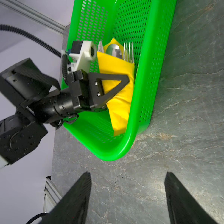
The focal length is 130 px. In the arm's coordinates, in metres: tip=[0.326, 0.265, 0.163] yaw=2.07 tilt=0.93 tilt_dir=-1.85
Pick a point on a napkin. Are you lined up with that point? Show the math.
Napkin: pixel (119, 97)
Spot straight below the gripper: (190, 150)
Gap right in the image ≈ -0.110 m
Gap up in the image ≈ 0.090 m
Image right, in the arm's axes = (cos(yaw), sin(yaw)) = (cos(2.07), sin(2.07)) = (-0.479, 0.878)
Image up, in the arm's axes = (-sin(yaw), cos(yaw)) = (-0.878, -0.479)
Move = gap right * image right + gap up * image up = -0.110 * (-0.479, 0.878) + 0.090 * (-0.878, -0.479) = (-0.026, -0.140) m
New position = tip + move = (0.326, 0.265) + (-0.026, -0.140) = (0.300, 0.125) m
Length of the move = sqrt((-0.026)^2 + (-0.140)^2) = 0.142 m
Lined up (within 0.02 m)? 0.142 >= 0.02, so no
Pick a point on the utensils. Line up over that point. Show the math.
Utensils: pixel (126, 52)
Spot straight below the gripper: (190, 150)
Gap right in the image ≈ -0.127 m
Gap up in the image ≈ 0.202 m
Image right, in the arm's axes = (cos(yaw), sin(yaw)) = (cos(2.07), sin(2.07)) = (-0.479, 0.878)
Image up, in the arm's axes = (-sin(yaw), cos(yaw)) = (-0.878, -0.479)
Move = gap right * image right + gap up * image up = -0.127 * (-0.479, 0.878) + 0.202 * (-0.878, -0.479) = (-0.117, -0.208) m
New position = tip + move = (0.326, 0.265) + (-0.117, -0.208) = (0.209, 0.057) m
Length of the move = sqrt((-0.117)^2 + (-0.208)^2) = 0.239 m
Lined up before the move (within 0.02 m)? 0.239 >= 0.02, so no
